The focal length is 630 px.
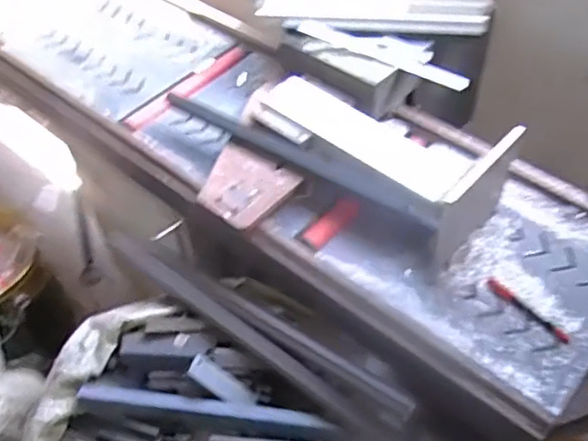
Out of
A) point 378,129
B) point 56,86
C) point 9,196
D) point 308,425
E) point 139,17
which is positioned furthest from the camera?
point 9,196

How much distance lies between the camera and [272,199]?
0.987m

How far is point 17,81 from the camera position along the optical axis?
1.303m

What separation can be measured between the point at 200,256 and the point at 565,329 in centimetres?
63.4

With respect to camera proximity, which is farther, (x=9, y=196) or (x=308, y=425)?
(x=9, y=196)

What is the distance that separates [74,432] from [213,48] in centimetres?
81.2

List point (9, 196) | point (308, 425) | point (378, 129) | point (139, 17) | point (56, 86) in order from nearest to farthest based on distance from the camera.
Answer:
point (308, 425)
point (378, 129)
point (56, 86)
point (139, 17)
point (9, 196)

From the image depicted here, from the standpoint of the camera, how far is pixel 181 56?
131.3 centimetres

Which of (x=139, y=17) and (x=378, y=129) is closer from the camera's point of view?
(x=378, y=129)

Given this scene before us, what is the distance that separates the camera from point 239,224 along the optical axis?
0.969 meters

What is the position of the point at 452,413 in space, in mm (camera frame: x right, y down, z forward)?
(345, 419, 1353)

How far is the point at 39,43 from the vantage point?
134.4cm

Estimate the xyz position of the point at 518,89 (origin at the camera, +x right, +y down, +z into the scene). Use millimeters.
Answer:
(605, -354, 1677)

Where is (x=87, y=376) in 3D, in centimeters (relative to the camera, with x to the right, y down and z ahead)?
(-28.9, 21.9, 88.7)

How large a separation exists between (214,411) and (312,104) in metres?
0.539

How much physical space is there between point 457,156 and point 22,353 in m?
1.229

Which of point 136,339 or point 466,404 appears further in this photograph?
point 466,404

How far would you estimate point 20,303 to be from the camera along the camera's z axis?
144.1 centimetres

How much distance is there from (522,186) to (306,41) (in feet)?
1.490

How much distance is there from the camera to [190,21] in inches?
54.92

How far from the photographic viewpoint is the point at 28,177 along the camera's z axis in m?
2.134

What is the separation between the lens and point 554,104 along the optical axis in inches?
63.42

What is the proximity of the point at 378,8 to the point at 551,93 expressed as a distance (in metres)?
0.677
